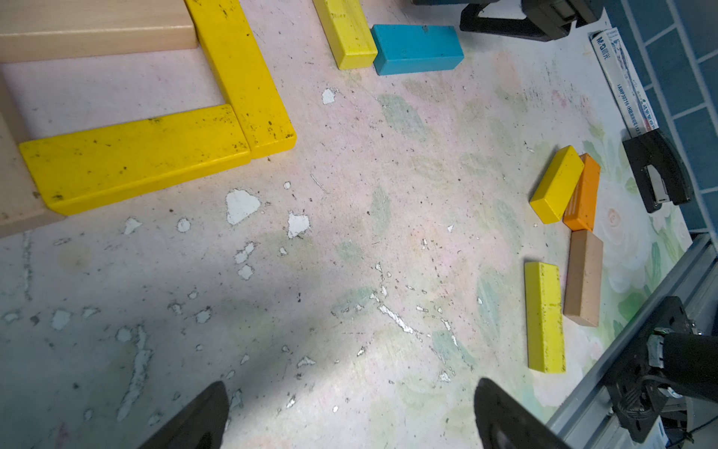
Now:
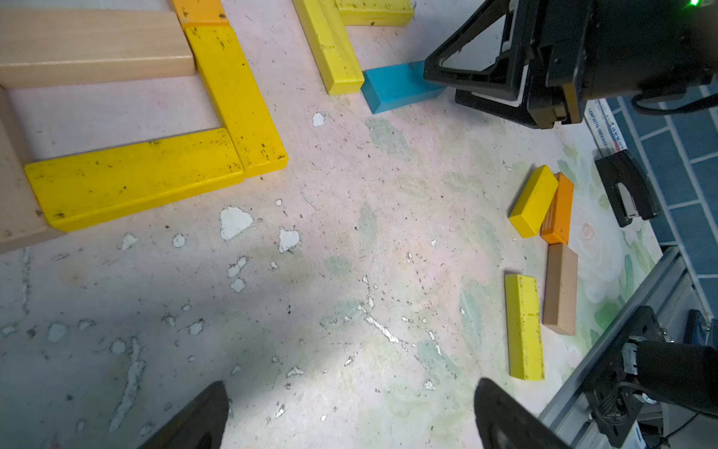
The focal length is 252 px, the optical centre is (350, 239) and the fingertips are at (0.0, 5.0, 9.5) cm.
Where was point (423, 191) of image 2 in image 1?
[439, 173]
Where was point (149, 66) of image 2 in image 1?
[147, 37]
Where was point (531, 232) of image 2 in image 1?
[554, 217]
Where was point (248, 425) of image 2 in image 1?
[258, 416]
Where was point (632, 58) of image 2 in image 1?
out of view
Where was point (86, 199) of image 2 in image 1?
[85, 181]
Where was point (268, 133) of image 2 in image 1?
[275, 110]
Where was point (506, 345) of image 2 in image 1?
[525, 336]
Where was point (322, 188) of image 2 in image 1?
[332, 170]
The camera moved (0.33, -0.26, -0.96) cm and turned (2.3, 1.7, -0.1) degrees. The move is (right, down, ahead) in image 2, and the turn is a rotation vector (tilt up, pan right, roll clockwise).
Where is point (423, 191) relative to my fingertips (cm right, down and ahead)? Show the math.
Match in image 1: (439, 173)
Lens distortion: small
With the camera's turn undone = (439, 173) rotated by (-2.3, -1.7, 0.1) degrees = (430, 184)
Parallax in x = 430 - 423 = 7 px, too small to triangulate
Depth ≈ 22.7 cm
Right of the camera ≈ 6.5 cm
Down from the camera ≈ -4.1 cm
From the fingertips = (right, down, depth) - fingertips = (6.5, -4.1, 22.7) - (0.0, 5.0, 9.5) = (6.5, -9.1, 13.2) cm
Would the fingertips close on that exact spot? no
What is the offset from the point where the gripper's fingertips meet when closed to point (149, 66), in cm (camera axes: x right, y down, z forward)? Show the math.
Match in image 1: (147, 37)
Lens distortion: small
With the camera's turn undone = (147, 37) rotated by (-2.3, -1.7, 0.1) degrees = (141, 48)
Parallax in y = 48 - 66 = -18 px
Pixels from centre = 48 - 239 = -191 px
Depth = (focal length · move down - pixels from centre · move ahead) / parallax = (252 · (-0.26) - (-191) · (-0.96)) / (-18) = (-65.52 - 183.36) / (-18) = -248.88 / (-18) = 13.8 cm
Right of the camera ≈ -11.0 cm
Down from the camera ≈ -8.9 cm
From the fingertips = (right, down, depth) - fingertips = (-11.0, -8.9, 13.8) - (0.0, 5.0, 9.5) = (-11.0, -13.9, 4.3) cm
Would the fingertips close on that exact spot? no
